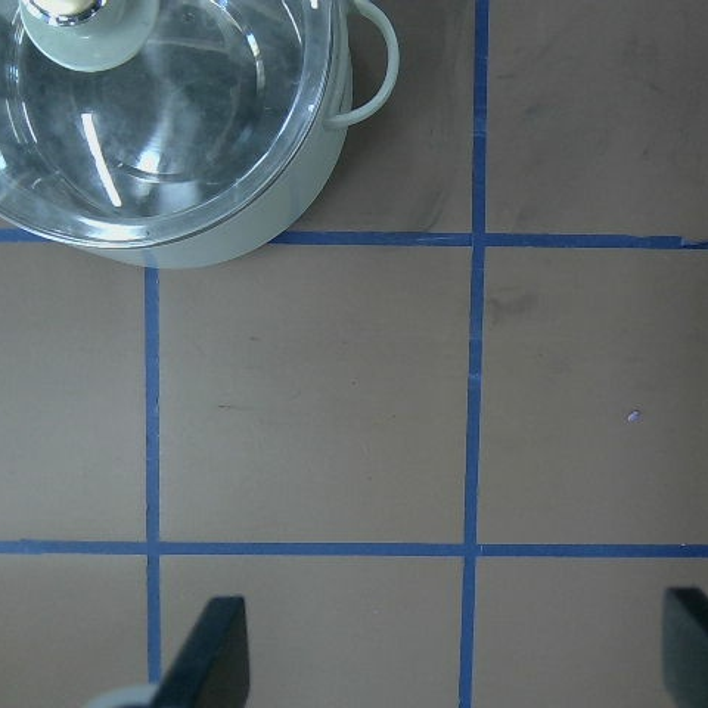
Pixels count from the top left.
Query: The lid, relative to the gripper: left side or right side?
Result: left
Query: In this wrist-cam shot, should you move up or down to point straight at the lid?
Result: up
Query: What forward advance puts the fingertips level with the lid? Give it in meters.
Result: 0.276 m
